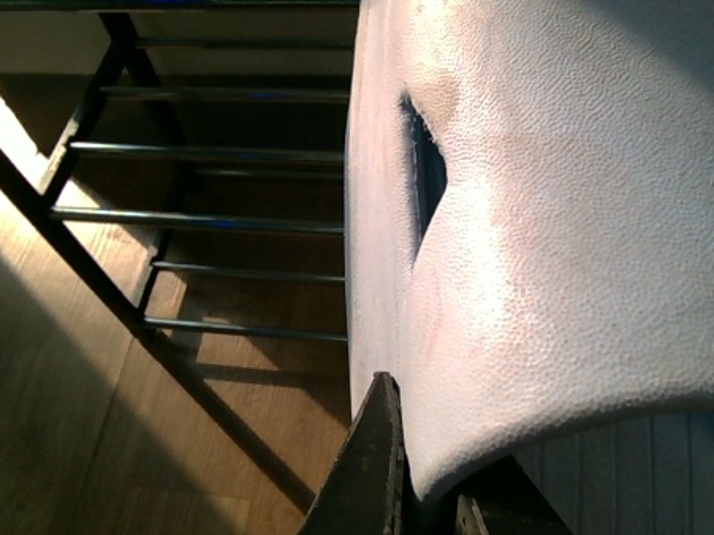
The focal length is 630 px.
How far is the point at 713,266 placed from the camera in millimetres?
64

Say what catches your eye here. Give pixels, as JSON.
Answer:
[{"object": "shoe rack", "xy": [224, 157]}]

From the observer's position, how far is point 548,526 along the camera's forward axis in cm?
6.4

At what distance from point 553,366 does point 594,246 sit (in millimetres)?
14

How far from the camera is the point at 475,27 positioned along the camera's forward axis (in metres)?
0.085

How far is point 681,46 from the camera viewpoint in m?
0.080

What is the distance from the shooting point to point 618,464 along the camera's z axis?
131mm

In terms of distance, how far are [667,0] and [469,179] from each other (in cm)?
4.2

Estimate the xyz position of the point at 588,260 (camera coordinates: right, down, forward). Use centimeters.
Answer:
(2.4, -0.1, 6.6)

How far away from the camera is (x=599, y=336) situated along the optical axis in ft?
0.205

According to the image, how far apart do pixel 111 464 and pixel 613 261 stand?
0.663 metres

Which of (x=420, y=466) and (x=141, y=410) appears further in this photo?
(x=141, y=410)

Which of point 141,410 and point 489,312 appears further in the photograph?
point 141,410

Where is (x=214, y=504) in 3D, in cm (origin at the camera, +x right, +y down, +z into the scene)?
(-13.5, 22.5, 60.4)

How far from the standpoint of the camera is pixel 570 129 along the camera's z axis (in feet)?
0.240

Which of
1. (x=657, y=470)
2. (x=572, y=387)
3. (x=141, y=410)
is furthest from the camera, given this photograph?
(x=141, y=410)

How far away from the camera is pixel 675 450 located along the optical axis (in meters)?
0.129

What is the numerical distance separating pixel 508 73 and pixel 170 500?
24.36 inches
